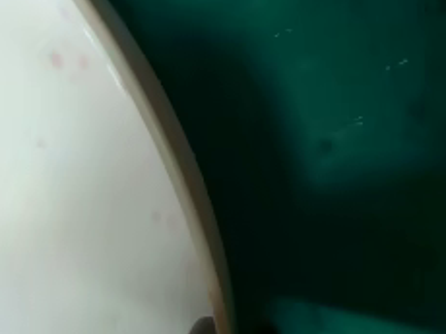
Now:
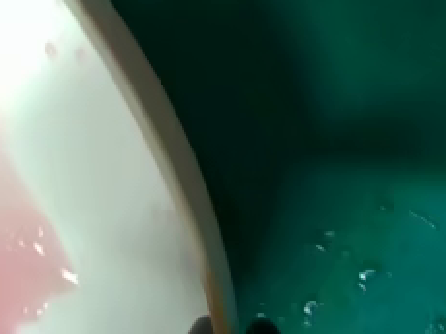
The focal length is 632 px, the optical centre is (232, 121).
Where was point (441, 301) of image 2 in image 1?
out of view
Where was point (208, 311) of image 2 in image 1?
on the gripper
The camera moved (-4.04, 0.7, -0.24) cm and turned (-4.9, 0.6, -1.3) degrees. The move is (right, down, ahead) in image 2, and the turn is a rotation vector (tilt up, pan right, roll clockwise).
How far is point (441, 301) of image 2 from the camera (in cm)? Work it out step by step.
In image 1: out of view, so can't triangulate
Depth by eye ~ 12.2 cm
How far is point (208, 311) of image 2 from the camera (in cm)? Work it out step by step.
In image 1: it moves with the camera, so can't triangulate
Depth by eye ~ 9.3 cm
